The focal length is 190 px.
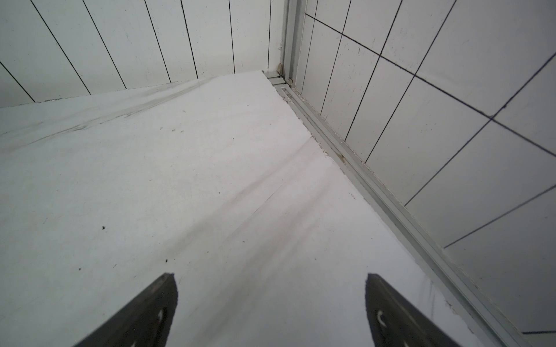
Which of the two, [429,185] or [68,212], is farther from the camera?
[429,185]

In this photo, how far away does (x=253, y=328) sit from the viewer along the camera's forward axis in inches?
5.48

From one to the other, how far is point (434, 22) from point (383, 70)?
0.070m

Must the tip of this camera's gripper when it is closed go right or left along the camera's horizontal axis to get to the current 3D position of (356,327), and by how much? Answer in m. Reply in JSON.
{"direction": "right", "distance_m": 0.062}

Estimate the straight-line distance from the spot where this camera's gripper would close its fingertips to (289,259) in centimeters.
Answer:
9.0

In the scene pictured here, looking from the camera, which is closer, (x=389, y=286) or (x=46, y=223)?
(x=389, y=286)

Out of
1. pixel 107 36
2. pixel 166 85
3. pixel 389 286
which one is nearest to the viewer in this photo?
pixel 389 286

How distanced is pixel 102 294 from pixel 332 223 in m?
0.213

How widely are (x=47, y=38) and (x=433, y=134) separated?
551 mm

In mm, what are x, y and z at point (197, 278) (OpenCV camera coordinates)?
(-64, 83, 166)

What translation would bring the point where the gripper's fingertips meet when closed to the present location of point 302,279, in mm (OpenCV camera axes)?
(26, 35, 73)

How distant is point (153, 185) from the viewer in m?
0.224

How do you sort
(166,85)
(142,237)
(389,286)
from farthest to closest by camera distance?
1. (166,85)
2. (142,237)
3. (389,286)

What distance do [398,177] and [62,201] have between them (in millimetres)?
414

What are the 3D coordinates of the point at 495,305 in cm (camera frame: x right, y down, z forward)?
(21.8, 12.0, 18.9)

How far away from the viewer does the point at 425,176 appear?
0.829ft

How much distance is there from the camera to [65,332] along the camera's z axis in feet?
0.467

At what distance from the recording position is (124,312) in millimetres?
69

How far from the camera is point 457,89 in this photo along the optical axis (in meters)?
0.219

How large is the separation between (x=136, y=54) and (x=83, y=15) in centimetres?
7.1

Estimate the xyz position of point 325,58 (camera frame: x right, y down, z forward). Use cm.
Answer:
(10.7, -21.4, 38.7)

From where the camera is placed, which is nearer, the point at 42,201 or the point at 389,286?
the point at 389,286

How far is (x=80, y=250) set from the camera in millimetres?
178

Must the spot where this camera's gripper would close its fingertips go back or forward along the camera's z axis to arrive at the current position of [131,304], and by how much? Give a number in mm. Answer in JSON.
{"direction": "back", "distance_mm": 23}

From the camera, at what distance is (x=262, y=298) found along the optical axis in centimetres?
15.3

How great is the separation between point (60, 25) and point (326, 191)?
17.27 inches

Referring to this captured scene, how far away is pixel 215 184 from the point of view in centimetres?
23.0
